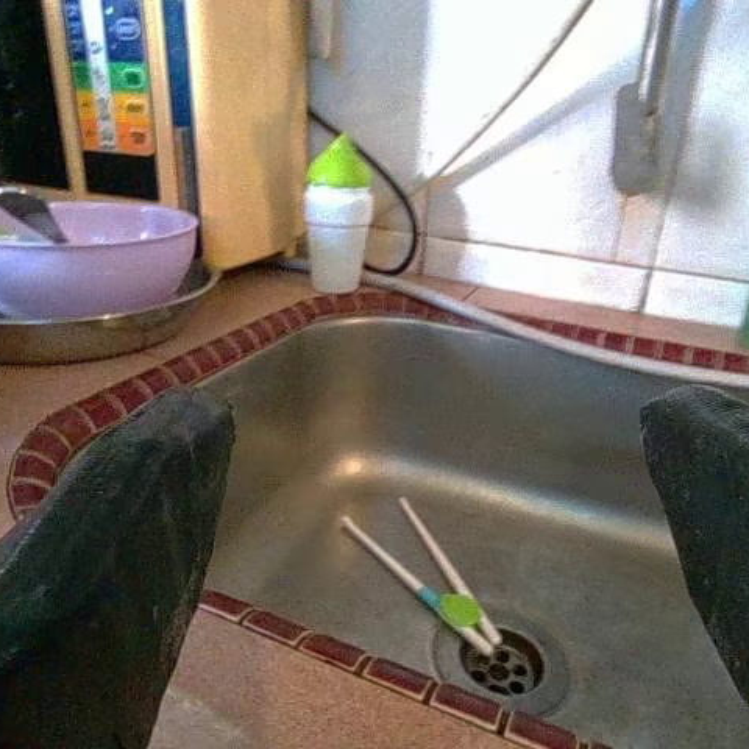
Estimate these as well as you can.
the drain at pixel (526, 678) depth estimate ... 14 inches
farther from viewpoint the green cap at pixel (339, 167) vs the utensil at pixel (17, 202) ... The green cap
